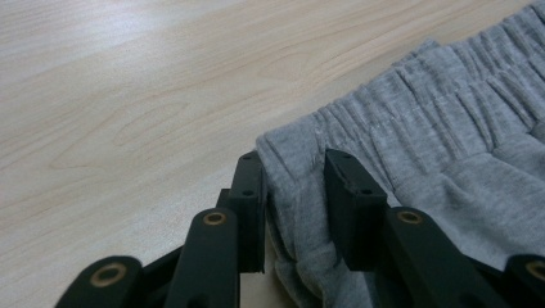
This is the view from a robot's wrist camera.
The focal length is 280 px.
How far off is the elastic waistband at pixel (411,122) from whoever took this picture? 4.7 inches
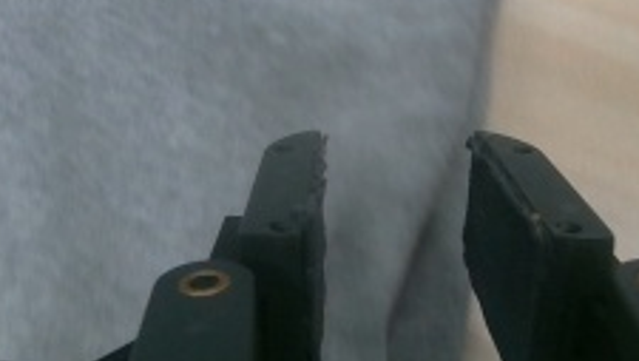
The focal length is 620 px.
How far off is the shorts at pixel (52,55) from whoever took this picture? 5.9 inches
